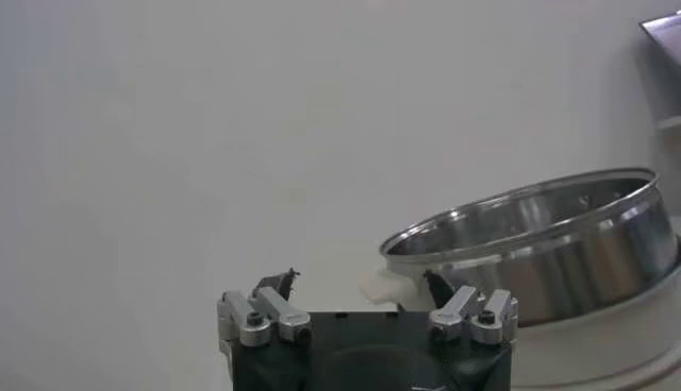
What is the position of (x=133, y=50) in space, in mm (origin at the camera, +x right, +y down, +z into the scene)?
(-350, -246, 581)

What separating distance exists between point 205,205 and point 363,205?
11.43 inches

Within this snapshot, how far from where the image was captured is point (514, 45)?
79.8cm

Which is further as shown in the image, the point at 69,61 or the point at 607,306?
the point at 69,61

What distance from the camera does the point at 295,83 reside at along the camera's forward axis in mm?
656

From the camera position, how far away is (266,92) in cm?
64.3

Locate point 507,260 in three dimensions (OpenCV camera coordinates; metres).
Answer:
(0.130, 0.050, 0.275)

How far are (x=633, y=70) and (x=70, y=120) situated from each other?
1263 millimetres

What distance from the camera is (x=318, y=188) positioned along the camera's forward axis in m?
0.665

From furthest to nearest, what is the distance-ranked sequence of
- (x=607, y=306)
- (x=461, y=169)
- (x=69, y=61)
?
(x=461, y=169)
(x=69, y=61)
(x=607, y=306)

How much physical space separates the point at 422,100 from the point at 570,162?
0.407 m

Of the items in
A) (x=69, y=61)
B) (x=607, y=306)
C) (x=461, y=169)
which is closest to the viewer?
(x=607, y=306)

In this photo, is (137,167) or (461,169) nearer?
(137,167)

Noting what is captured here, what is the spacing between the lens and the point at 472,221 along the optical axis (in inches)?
20.27

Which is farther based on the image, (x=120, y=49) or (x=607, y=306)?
(x=120, y=49)

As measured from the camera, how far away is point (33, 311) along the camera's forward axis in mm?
553

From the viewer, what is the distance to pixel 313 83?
0.665m

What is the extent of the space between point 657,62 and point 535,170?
51.3 centimetres

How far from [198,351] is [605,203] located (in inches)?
25.81

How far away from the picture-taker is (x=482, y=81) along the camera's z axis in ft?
2.526

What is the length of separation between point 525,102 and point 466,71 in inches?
6.51

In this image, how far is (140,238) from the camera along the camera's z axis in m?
0.591

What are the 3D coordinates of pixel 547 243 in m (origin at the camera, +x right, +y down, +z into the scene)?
(0.158, 0.036, 0.267)
